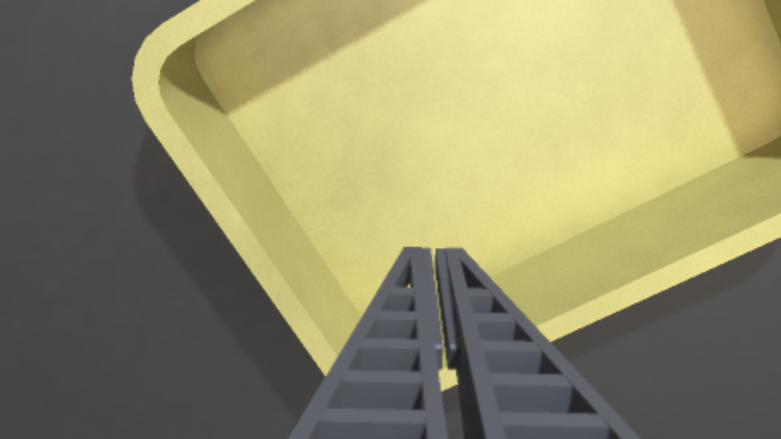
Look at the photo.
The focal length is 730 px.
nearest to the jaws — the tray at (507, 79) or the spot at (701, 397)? the tray
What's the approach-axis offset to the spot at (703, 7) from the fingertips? 0.073 metres
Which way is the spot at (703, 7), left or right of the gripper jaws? right
